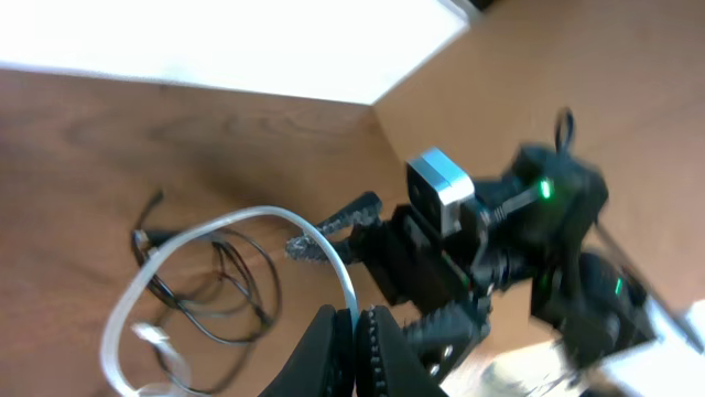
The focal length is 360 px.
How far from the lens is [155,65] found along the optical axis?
0.559 m

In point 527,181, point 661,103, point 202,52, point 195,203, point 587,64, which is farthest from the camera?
point 587,64

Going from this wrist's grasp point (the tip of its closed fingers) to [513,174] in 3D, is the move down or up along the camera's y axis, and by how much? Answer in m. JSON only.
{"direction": "up", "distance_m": 0.052}

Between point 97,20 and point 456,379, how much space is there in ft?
2.968

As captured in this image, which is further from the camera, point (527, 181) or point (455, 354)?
point (527, 181)

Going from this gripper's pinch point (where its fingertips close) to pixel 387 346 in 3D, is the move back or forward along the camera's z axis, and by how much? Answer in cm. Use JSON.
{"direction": "back", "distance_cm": 2.5}

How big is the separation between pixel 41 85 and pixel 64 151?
0.100 metres

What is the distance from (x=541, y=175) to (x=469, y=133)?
748 mm

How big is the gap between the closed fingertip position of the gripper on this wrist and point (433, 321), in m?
0.131

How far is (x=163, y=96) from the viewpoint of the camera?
589 mm

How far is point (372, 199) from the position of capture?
0.286m

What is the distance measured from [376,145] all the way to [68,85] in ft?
2.325

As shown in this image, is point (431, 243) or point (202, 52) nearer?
point (431, 243)

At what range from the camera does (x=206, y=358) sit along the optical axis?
453 mm

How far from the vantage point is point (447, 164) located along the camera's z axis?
22.2 centimetres

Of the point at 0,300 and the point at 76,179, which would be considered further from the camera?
the point at 76,179

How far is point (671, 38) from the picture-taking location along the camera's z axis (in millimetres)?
715

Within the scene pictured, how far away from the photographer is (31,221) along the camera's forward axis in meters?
0.391

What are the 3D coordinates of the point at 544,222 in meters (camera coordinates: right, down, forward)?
(0.140, 0.017, 0.263)

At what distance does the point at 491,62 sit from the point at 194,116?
2.360ft

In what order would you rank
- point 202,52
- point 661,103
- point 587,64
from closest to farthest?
point 202,52
point 661,103
point 587,64

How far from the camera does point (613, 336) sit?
0.263 meters

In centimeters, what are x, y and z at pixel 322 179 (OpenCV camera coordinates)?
(-7.2, -4.3, 78.5)

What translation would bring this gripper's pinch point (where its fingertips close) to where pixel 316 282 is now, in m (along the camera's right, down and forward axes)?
(-0.067, 0.116, 0.543)

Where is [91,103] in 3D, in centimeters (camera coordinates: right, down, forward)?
(-37.0, -13.5, 49.8)

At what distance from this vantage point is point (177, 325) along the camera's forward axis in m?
0.448

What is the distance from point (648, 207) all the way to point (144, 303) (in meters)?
0.964
